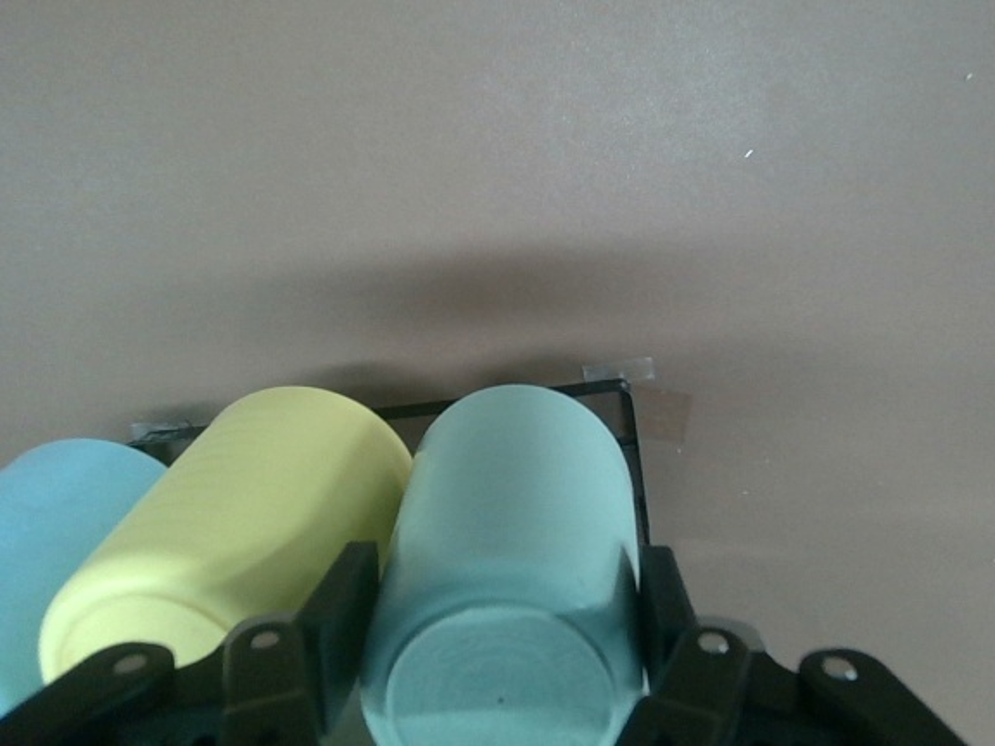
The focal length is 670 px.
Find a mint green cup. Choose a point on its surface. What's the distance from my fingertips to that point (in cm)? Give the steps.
Where the fingertips would meet: at (513, 577), depth ~ 16.4 cm
Mint green cup: at (505, 624), depth ~ 11.9 cm
Forward = object depth - fingertip depth = 11.9 - 16.4 = -4.5 cm
Right of the fingertips ~ 0.2 cm
Down from the fingertips ~ -0.8 cm
Straight-line distance = sqrt(forward**2 + right**2 + down**2) = sqrt((-4.5)**2 + 0.2**2 + (-0.8)**2) = 4.6 cm
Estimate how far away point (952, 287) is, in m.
0.275
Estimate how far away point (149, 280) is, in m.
0.283
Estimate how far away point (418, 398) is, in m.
0.291
